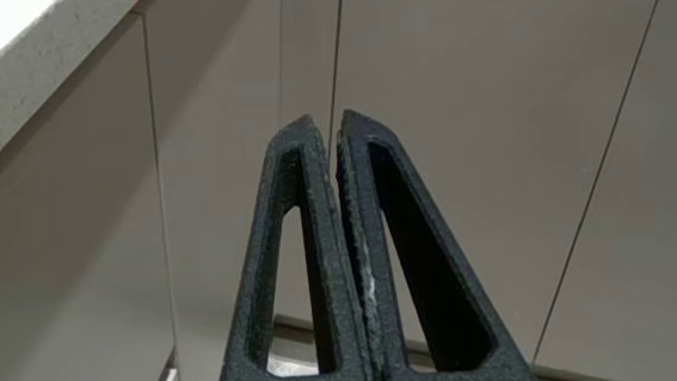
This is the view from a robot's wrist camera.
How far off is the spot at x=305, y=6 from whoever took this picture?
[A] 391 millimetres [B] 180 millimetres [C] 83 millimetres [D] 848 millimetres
D
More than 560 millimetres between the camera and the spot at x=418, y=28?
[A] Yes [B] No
A
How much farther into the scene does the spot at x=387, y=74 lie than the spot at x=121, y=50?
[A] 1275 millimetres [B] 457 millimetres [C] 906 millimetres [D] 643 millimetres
B
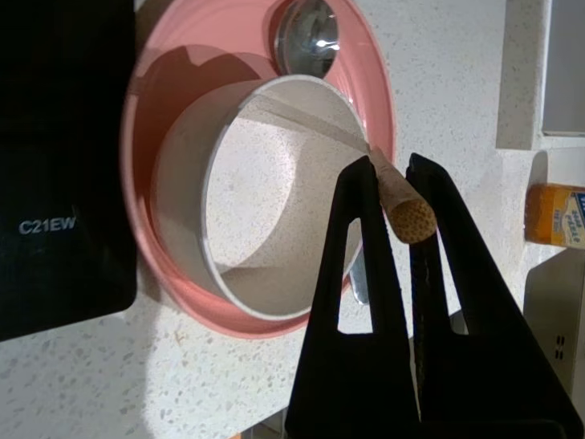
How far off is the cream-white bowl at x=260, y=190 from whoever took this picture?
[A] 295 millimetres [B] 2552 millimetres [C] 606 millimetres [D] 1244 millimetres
A
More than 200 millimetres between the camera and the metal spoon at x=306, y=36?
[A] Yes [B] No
A
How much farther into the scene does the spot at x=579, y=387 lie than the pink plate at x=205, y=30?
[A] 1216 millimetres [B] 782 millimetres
B
